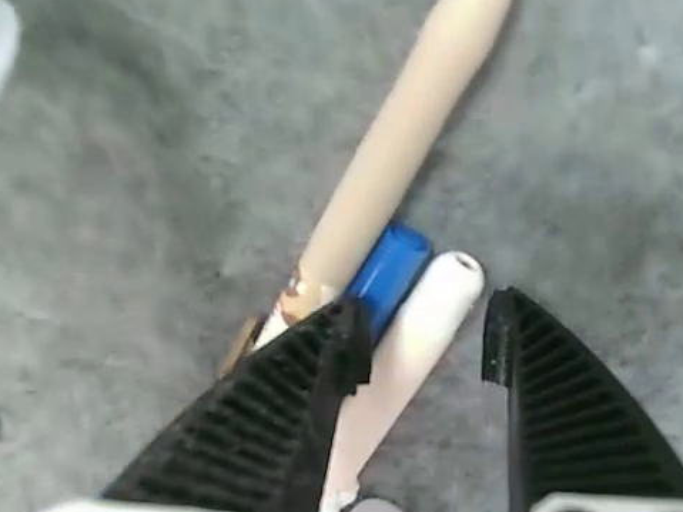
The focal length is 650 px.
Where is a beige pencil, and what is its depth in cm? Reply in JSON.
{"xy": [461, 29], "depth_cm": 10.4}
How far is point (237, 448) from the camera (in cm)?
9.1
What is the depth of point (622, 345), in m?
0.132
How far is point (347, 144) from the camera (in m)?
0.116
